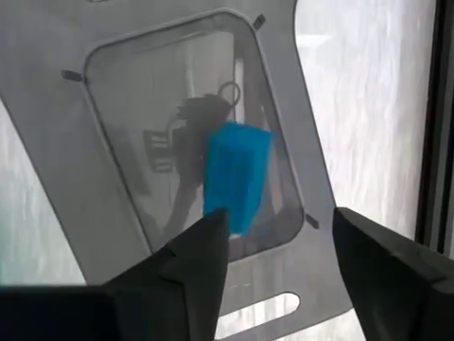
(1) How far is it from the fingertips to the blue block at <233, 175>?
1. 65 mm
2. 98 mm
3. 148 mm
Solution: 2
